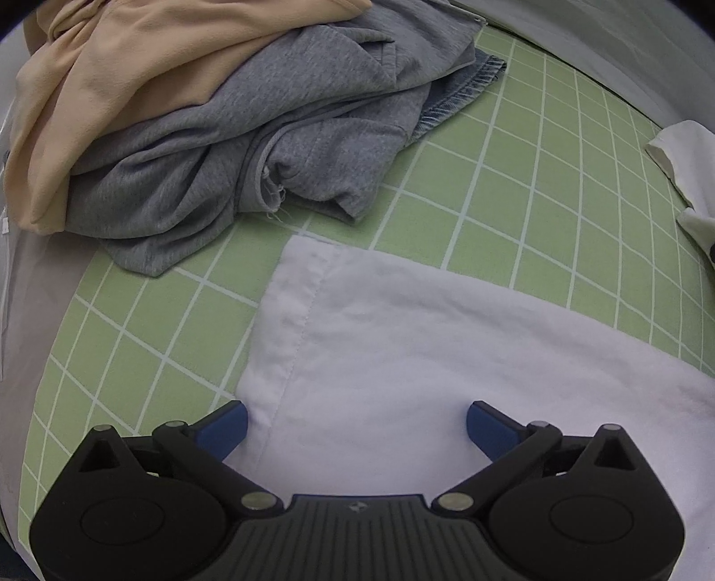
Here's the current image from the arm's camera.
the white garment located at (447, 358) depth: 0.157 meters
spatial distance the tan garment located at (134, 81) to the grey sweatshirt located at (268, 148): 0.078 meters
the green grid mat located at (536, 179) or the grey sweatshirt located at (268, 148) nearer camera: the grey sweatshirt
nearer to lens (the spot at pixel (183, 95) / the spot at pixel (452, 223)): the spot at pixel (183, 95)
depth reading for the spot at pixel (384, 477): 0.143 meters
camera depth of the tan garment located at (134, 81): 0.094 meters
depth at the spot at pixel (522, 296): 0.162 meters
